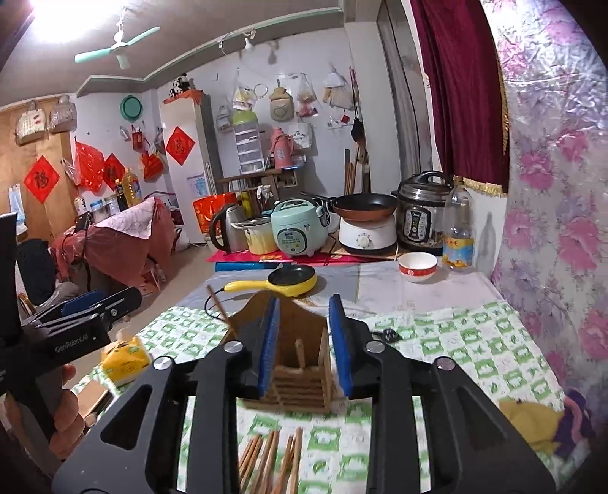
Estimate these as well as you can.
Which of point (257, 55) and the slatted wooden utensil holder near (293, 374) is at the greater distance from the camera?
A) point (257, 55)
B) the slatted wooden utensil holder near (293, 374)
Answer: A
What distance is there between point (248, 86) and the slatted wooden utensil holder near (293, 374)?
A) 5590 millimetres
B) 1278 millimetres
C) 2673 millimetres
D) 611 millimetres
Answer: C
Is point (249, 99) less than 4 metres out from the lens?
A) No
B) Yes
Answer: B
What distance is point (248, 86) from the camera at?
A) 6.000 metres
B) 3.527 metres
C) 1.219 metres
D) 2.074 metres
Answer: D
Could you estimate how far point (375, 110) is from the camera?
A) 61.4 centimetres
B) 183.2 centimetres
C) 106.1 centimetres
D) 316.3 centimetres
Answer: B
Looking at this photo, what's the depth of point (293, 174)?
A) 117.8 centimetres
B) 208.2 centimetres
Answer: B
